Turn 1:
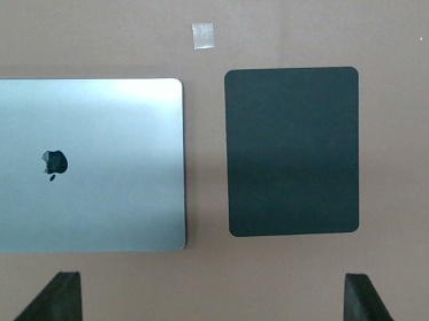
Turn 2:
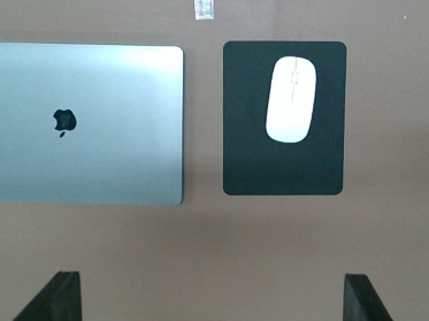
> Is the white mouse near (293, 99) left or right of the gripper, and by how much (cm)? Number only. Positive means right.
+7.7
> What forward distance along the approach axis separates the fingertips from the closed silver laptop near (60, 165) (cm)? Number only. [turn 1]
36.7
